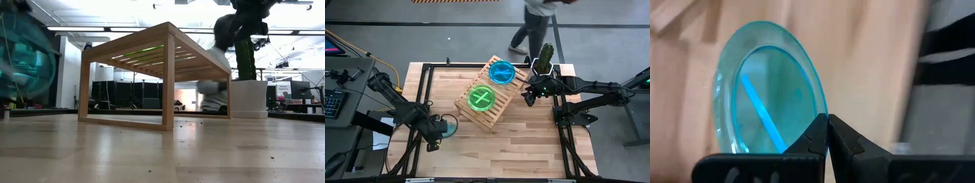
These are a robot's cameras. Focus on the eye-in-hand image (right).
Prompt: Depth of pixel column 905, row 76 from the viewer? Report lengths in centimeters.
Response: 28.7cm

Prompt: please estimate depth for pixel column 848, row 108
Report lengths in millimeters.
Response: 270mm

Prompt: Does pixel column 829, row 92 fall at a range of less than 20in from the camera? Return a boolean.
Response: true

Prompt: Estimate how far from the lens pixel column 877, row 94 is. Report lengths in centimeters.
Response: 27.9cm

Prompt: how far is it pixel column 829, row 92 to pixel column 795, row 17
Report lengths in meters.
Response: 0.123m

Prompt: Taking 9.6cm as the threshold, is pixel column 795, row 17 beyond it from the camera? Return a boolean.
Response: true

